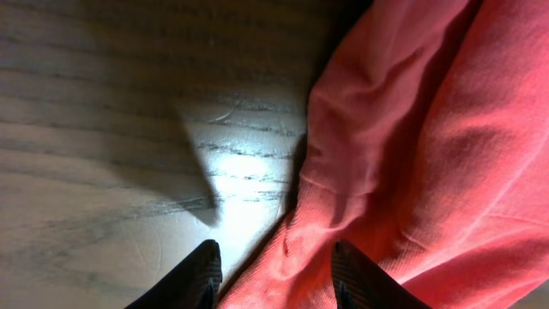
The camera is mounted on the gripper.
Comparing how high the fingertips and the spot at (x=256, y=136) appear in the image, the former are lower.
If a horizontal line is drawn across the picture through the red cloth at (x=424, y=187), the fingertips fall below it.
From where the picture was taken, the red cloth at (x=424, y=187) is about 9 centimetres away.
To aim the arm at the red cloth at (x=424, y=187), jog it 5 centimetres right and 2 centimetres up.
